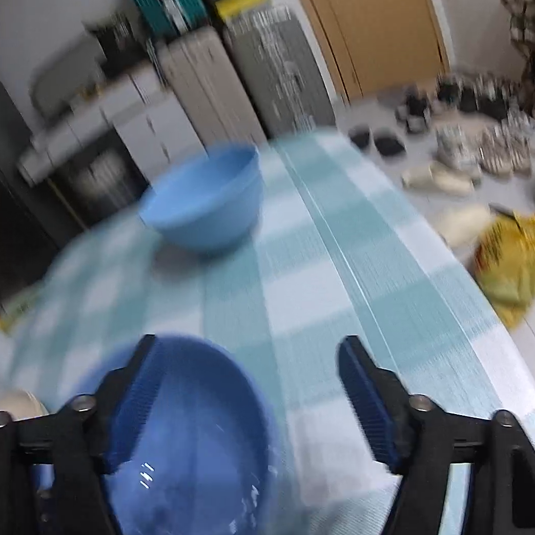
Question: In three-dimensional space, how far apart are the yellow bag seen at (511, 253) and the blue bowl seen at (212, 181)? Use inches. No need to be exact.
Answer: about 24 inches

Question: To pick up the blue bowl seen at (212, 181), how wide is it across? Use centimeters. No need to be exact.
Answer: about 13 centimeters

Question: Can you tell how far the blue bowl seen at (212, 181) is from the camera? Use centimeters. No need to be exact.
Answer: about 45 centimeters

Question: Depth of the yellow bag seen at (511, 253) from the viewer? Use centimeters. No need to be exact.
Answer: about 49 centimeters

